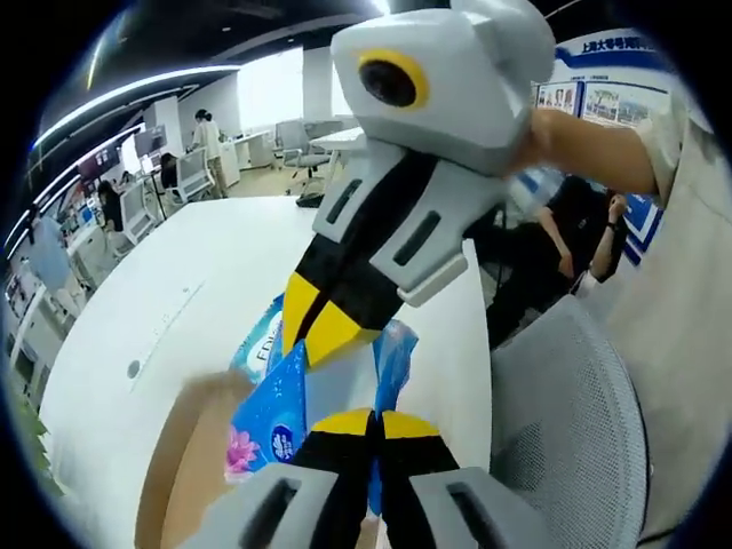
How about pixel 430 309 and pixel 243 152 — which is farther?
pixel 243 152

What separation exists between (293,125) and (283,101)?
5.452 feet

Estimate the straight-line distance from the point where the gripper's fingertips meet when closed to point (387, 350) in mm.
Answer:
24

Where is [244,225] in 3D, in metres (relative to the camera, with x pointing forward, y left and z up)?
(0.595, 0.383, 0.208)

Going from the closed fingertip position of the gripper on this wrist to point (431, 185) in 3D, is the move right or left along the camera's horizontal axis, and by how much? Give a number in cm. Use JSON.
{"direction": "right", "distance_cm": 2.5}

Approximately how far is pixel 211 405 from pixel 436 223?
0.320m

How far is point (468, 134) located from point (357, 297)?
0.077m

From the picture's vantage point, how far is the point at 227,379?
193mm

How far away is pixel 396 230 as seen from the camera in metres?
0.105

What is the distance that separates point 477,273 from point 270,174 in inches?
162.36

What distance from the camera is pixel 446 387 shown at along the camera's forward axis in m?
0.295

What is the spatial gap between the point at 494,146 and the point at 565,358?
27.8 cm

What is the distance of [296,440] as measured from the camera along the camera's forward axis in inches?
3.71

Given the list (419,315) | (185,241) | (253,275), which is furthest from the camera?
(185,241)

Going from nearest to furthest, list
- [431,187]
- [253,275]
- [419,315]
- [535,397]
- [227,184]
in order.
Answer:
[431,187] → [535,397] → [419,315] → [253,275] → [227,184]

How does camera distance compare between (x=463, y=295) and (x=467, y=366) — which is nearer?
(x=467, y=366)

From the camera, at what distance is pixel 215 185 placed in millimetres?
2461

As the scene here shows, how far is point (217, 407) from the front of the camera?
0.742 ft

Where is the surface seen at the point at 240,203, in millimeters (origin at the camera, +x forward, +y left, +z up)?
(726, 497, 346)

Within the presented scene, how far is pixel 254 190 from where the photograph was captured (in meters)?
2.888

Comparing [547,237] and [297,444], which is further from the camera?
[547,237]

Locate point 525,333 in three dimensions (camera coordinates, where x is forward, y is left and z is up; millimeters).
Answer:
(292, -209, -50)

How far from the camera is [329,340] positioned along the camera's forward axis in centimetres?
10.1

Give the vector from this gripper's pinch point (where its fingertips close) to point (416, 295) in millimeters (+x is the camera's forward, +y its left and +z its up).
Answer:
(-31, -18, 51)

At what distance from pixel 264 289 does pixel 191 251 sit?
1.120ft

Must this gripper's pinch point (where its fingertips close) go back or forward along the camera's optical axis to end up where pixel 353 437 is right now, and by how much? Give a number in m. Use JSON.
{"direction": "back", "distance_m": 0.046}

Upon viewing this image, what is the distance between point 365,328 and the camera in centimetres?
9.8
